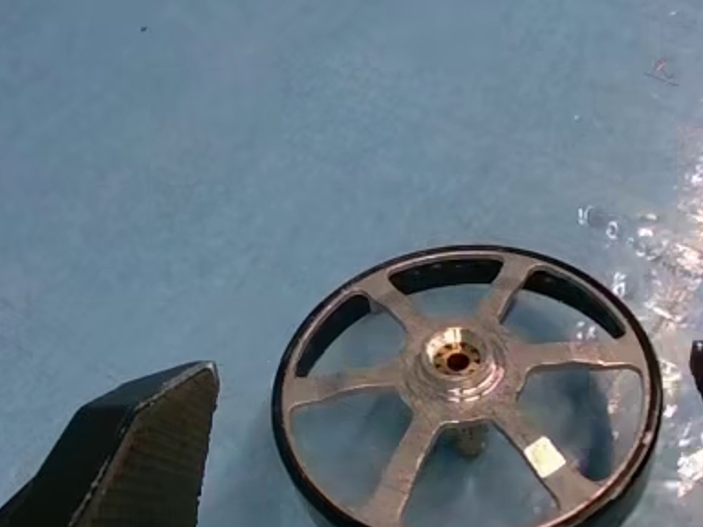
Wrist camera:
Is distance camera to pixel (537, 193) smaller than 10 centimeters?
no
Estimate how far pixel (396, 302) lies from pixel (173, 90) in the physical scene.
11.9 centimeters
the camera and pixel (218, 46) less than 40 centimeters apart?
yes
